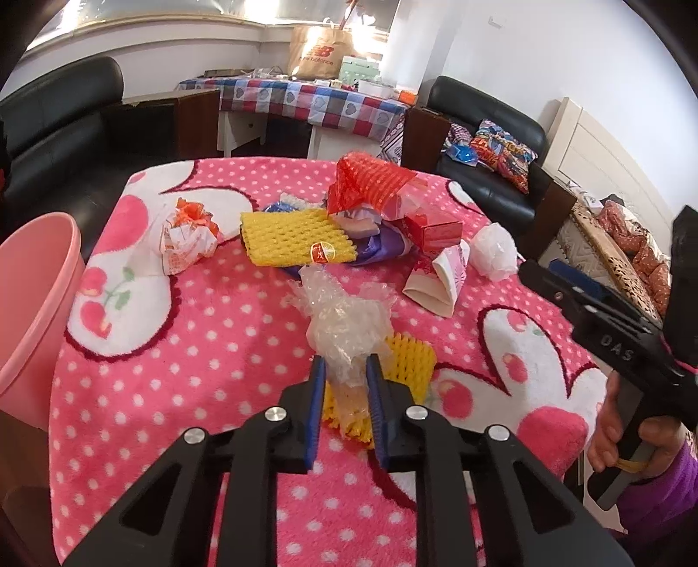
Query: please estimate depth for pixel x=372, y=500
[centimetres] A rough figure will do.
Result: 12 centimetres.
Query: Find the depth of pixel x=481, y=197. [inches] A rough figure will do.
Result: 40 inches.
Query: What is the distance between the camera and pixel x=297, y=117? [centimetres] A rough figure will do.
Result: 106 centimetres.
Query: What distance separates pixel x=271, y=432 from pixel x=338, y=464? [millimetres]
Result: 81 millimetres.
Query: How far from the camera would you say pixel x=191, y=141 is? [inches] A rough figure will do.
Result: 23 inches.
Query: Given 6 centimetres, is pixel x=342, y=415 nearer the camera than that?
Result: No.
